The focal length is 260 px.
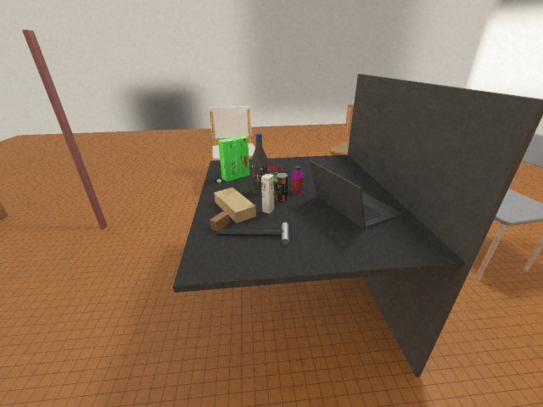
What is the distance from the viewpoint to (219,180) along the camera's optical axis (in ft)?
4.803

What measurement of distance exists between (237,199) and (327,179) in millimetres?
408

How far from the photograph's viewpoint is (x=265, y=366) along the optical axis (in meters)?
1.258

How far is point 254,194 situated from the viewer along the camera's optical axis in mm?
1344

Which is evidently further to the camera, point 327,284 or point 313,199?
point 327,284

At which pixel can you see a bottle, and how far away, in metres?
(259, 164), 1.260 metres

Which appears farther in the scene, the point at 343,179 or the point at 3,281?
the point at 3,281

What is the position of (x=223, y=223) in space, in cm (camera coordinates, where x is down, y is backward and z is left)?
(8.2, -108.6, 19.7)

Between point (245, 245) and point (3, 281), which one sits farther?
point (3, 281)

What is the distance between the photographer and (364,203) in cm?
122.1

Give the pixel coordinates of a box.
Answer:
[235,204]

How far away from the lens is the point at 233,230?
3.364 ft

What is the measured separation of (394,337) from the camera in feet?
4.506

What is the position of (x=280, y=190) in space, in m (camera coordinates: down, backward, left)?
(-0.062, -1.236, -0.042)

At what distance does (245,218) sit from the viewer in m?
1.130

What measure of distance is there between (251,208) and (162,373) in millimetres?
893

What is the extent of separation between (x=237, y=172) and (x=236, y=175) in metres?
0.020

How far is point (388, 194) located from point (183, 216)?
1.811 meters

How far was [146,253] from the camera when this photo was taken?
2.004 m

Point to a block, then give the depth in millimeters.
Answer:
(220, 220), 1063 millimeters
